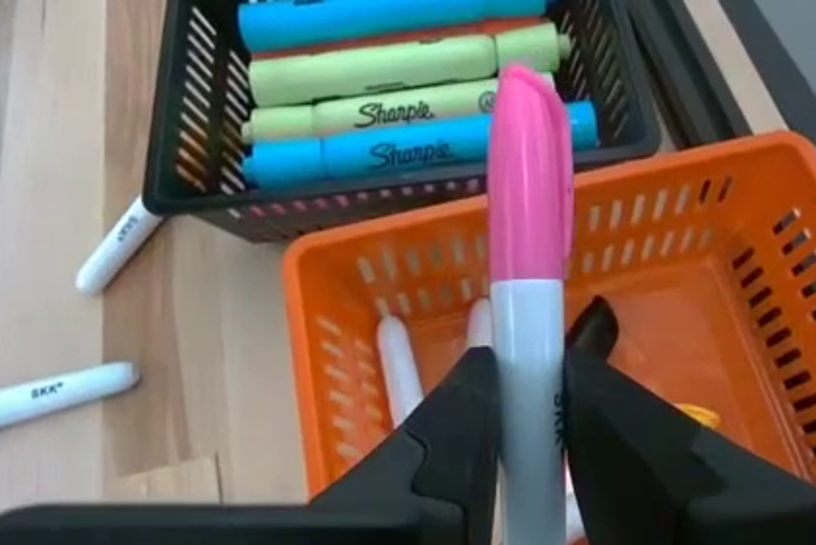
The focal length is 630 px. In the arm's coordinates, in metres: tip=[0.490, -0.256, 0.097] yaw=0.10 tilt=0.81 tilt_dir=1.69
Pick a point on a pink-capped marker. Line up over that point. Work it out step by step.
Pink-capped marker: pixel (528, 276)
Where the gripper would land: (528, 365)
Offset right in the image ≈ -0.001 m
Offset up in the image ≈ 0.010 m
Image right, in the arm's axes = (cos(yaw), sin(yaw)) = (cos(0.10), sin(0.10)) = (0.995, 0.100)
Image up, in the arm's axes = (-sin(yaw), cos(yaw)) = (-0.100, 0.995)
Move = offset right × image right + offset up × image up = -0.001 × (0.995, 0.100) + 0.010 × (-0.100, 0.995) = (-0.002, 0.010) m
Target = tip + move = (0.490, -0.256) + (-0.002, 0.010) = (0.488, -0.246) m
Length of the move = √((-0.002)² + 0.010²) = 0.010 m
Already lined up (within 0.02 m)? 0.010 < 0.02, so yes
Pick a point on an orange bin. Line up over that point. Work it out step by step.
Orange bin: pixel (815, 326)
Where the gripper would land: (528, 365)
Offset right in the image ≈ 0.090 m
Offset up in the image ≈ 0.032 m
Image right, in the arm's axes = (cos(yaw), sin(yaw)) = (cos(0.10), sin(0.10)) = (0.995, 0.100)
Image up, in the arm's axes = (-sin(yaw), cos(yaw)) = (-0.100, 0.995)
Move = offset right × image right + offset up × image up = 0.090 × (0.995, 0.100) + 0.032 × (-0.100, 0.995) = (0.086, 0.041) m
Target = tip + move = (0.490, -0.256) + (0.086, 0.041) = (0.576, -0.215) m
Length of the move = √(0.086² + 0.041²) = 0.095 m
Already lined up (within 0.02 m)? 0.095 ≥ 0.02, so no
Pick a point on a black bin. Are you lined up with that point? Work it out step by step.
Black bin: pixel (214, 51)
Where the gripper would land: (528, 365)
Offset right in the image ≈ -0.107 m
Offset up in the image ≈ 0.139 m
Image right, in the arm's axes = (cos(yaw), sin(yaw)) = (cos(0.10), sin(0.10)) = (0.995, 0.100)
Image up, in the arm's axes = (-sin(yaw), cos(yaw)) = (-0.100, 0.995)
Move = offset right × image right + offset up × image up = -0.107 × (0.995, 0.100) + 0.139 × (-0.100, 0.995) = (-0.120, 0.128) m
Target = tip + move = (0.490, -0.256) + (-0.120, 0.128) = (0.370, -0.128) m
Length of the move = √((-0.120)² + 0.128²) = 0.175 m
Lined up (within 0.02 m)? 0.175 ≥ 0.02, so no
